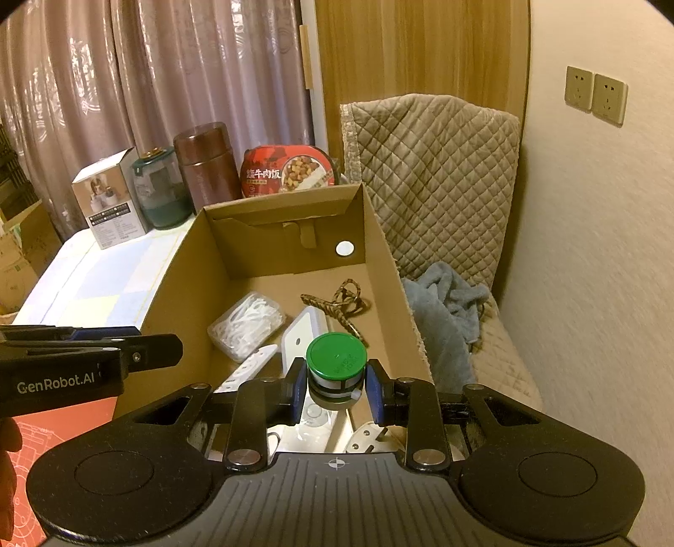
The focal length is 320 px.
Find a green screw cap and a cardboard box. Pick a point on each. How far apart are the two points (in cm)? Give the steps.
Green screw cap: pixel (335, 356), depth ≈ 13.8 cm
Cardboard box: pixel (104, 189), depth ≈ 50.6 cm
Difference across the image ≈ 54.2 cm
Depth difference = 50.6 - 13.8 = 36.8 cm
Total distance = √(difference across the image² + depth difference²) = √(54.2² + 36.8²) = 65.5 cm
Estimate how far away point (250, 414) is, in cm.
7.5
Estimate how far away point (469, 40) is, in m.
0.477
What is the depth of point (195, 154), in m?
0.501
